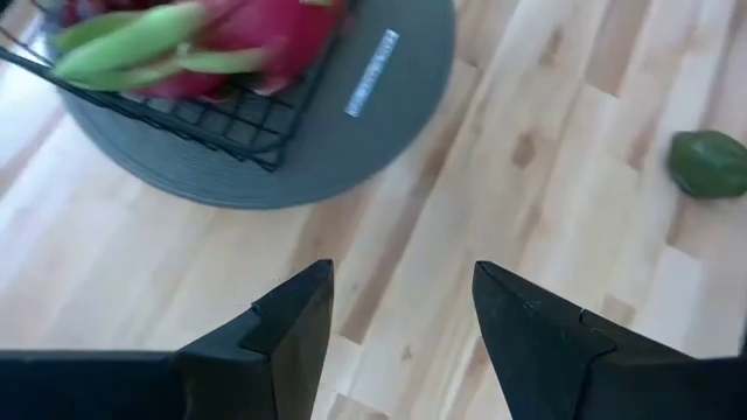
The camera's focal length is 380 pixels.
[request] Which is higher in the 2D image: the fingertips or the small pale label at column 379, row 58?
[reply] The small pale label at column 379, row 58 is higher in the 2D image.
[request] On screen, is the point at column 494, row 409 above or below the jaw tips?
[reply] In the photo, the point at column 494, row 409 is below the jaw tips.
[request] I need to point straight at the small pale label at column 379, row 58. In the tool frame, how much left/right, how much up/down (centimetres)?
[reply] It's 0.8 cm to the left and 7.1 cm up.
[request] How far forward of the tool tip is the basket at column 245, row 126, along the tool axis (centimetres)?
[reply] That'd be 23.8 cm.
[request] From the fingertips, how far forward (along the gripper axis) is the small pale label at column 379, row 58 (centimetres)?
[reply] Around 28.6 cm forward.
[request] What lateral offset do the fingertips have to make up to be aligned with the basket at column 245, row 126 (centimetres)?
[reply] 12.5 cm to the left, more or less.
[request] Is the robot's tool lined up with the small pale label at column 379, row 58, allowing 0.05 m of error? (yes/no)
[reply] no
